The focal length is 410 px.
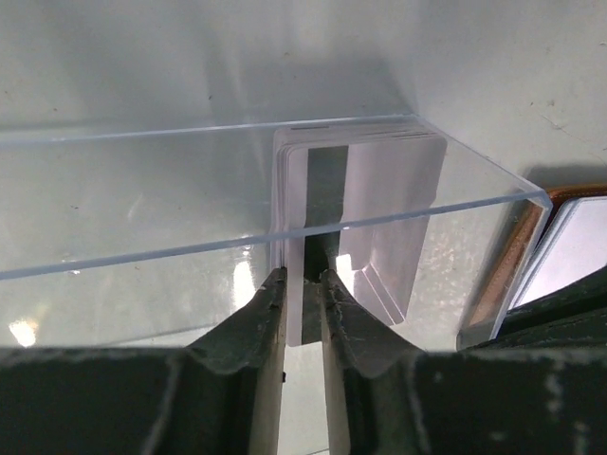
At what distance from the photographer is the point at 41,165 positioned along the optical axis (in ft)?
0.40

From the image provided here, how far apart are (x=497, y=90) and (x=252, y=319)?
0.13 m

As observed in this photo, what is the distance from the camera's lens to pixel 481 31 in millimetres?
138

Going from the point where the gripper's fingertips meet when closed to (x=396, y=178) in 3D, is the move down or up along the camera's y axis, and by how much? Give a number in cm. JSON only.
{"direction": "up", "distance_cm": 3.6}

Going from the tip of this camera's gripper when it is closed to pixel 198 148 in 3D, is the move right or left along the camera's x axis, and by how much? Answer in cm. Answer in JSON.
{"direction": "left", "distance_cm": 3.4}

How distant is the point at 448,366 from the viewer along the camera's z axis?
0.03 metres

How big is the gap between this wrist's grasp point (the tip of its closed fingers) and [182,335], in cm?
6.4

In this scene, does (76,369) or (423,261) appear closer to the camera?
(76,369)

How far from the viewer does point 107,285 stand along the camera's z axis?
0.495 feet

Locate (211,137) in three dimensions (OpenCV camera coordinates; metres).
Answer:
(-0.029, -0.029, 0.132)

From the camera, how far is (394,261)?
0.16 metres

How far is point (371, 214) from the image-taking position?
0.14 meters

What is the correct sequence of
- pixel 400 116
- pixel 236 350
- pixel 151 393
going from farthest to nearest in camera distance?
1. pixel 400 116
2. pixel 236 350
3. pixel 151 393

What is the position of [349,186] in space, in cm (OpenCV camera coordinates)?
(1.5, -1.4, 13.5)

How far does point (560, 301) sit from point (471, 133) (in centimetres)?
7.3

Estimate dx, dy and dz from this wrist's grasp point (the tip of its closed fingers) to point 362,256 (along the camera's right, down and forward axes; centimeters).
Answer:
(2.2, -0.8, 0.8)

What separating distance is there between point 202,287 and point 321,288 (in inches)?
2.27

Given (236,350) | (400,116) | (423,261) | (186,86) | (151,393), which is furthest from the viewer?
(423,261)

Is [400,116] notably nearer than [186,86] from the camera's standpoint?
No

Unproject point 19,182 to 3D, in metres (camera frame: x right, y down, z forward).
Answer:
(-0.085, -0.014, 0.123)

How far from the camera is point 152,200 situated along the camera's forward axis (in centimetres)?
13.8

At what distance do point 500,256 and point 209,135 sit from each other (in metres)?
0.15

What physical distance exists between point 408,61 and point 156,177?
92 mm

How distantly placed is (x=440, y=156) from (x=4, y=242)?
145mm

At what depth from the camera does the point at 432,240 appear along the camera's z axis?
0.19 m

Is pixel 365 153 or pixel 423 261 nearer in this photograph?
pixel 365 153

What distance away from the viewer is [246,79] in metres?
0.12
